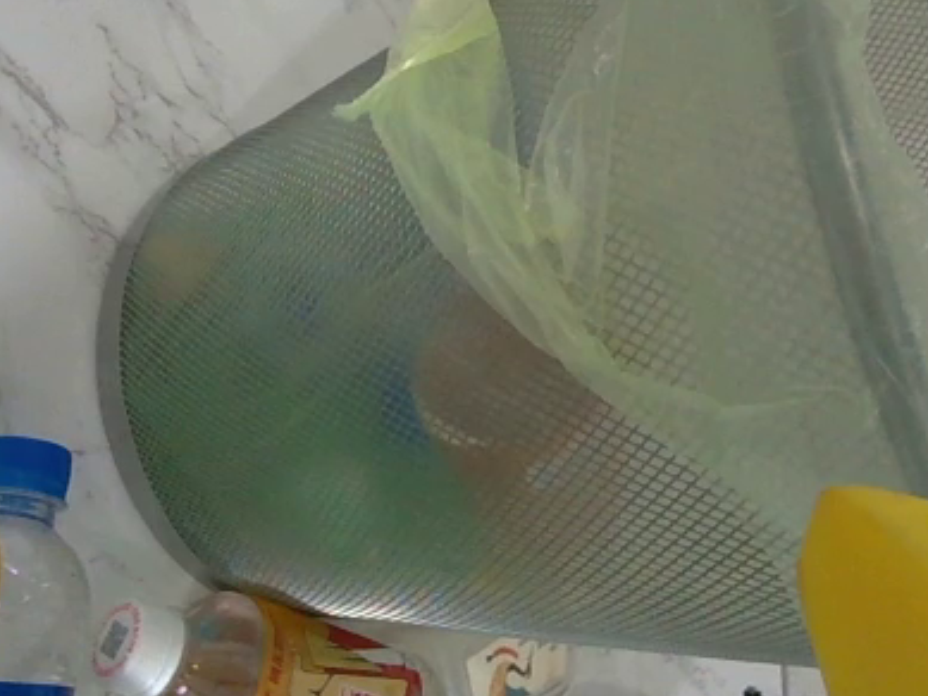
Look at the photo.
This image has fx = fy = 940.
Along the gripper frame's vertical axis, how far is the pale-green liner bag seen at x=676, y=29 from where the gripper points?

0.8 in up in the tool frame.

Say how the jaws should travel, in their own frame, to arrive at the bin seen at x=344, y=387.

It's 0.6 in left, 3.8 in down and 5.7 in forward in the gripper's frame.

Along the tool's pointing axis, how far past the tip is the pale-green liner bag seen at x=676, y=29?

About 4.3 in, forward only.

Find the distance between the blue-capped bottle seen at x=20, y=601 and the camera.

It's roughly 10.4 in from the lens.

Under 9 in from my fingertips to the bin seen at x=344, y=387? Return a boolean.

true

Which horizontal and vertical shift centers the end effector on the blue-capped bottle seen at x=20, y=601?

Move 4.3 in left and 5.8 in down.

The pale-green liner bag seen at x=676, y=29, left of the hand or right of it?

Right, I think.

